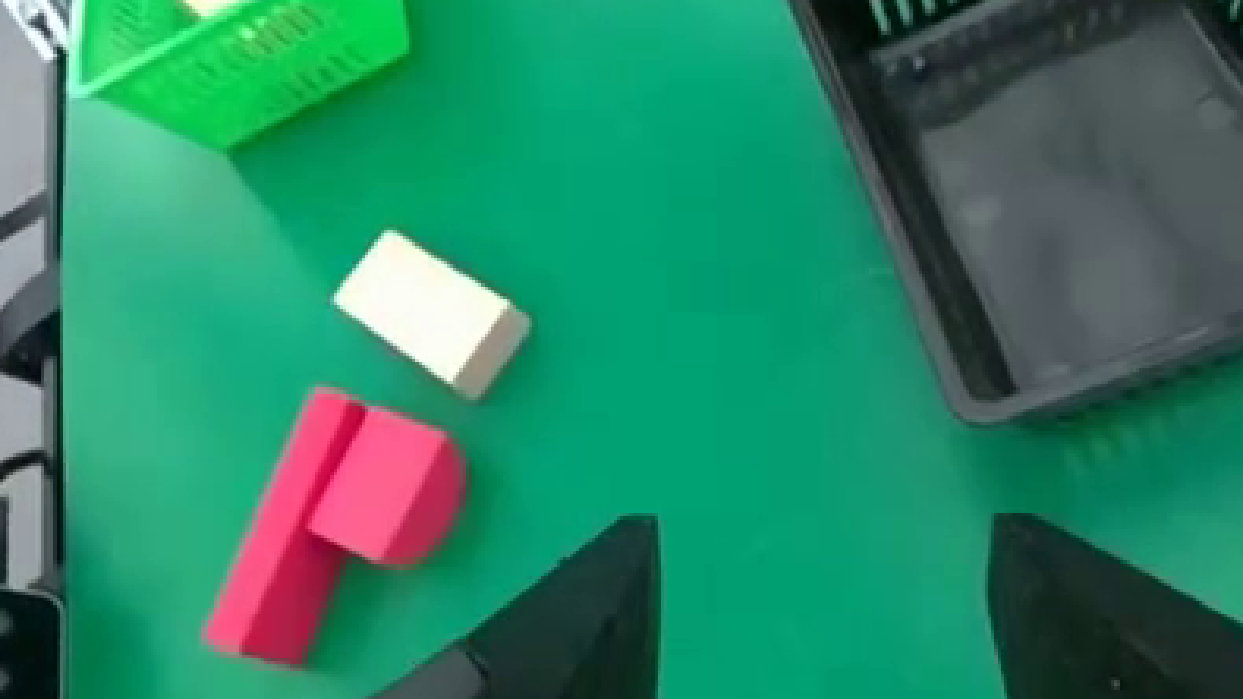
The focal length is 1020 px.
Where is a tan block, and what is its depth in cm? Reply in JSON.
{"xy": [432, 310], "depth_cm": 30.4}
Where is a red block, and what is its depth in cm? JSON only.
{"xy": [328, 517], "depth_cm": 27.9}
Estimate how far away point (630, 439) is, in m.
0.282
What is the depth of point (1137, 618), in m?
0.078
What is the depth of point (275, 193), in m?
0.377
